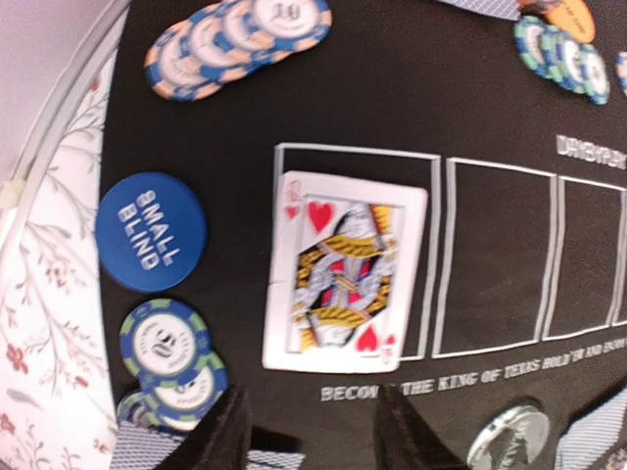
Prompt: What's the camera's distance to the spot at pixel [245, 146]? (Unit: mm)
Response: 132

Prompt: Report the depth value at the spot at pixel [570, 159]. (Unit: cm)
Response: 14.9

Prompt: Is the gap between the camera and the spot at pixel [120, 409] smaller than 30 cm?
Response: Yes.

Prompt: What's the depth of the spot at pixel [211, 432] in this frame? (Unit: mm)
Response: 65

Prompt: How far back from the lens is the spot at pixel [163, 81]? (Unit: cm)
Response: 12.2

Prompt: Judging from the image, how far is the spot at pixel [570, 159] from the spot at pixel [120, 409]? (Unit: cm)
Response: 27.5

